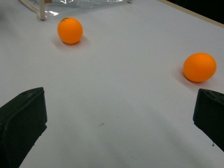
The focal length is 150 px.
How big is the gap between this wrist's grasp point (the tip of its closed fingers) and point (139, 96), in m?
0.085

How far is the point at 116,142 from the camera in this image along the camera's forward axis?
0.149 m

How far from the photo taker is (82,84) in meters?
0.194

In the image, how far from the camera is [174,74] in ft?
0.755

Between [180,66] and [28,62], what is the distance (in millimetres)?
230

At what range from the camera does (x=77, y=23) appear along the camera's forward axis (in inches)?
9.15

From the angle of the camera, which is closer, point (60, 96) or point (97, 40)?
point (60, 96)

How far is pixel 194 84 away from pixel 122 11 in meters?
0.249

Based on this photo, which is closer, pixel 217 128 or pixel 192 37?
pixel 217 128

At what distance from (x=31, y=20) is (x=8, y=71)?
144 mm

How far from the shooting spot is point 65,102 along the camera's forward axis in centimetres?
17.2

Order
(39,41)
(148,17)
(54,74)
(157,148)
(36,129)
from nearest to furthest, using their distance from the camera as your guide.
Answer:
(36,129)
(157,148)
(54,74)
(39,41)
(148,17)

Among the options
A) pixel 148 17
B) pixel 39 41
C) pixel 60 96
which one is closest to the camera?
pixel 60 96

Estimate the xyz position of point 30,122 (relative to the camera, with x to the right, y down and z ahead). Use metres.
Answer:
(-0.037, 0.018, 0.067)

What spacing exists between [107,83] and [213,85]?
154 millimetres

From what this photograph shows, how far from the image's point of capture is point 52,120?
0.155 m

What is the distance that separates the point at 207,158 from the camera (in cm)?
15.0

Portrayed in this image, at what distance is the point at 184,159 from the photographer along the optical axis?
147 millimetres

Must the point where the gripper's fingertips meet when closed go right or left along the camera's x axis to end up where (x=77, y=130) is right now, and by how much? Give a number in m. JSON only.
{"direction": "left", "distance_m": 0.039}

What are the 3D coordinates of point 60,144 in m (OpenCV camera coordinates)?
(-0.048, 0.057, 0.141)

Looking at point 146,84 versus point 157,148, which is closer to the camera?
point 157,148

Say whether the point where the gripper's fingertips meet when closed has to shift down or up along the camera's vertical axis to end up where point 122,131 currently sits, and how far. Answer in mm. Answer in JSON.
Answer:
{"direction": "down", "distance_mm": 43}

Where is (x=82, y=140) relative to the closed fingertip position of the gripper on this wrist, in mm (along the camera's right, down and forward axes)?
(-33, 48, 33)

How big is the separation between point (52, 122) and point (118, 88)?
0.088m

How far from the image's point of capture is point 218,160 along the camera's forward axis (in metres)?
0.150

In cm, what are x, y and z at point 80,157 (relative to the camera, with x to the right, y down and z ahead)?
(-2.9, 6.6, 13.5)

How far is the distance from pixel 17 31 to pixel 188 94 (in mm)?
293
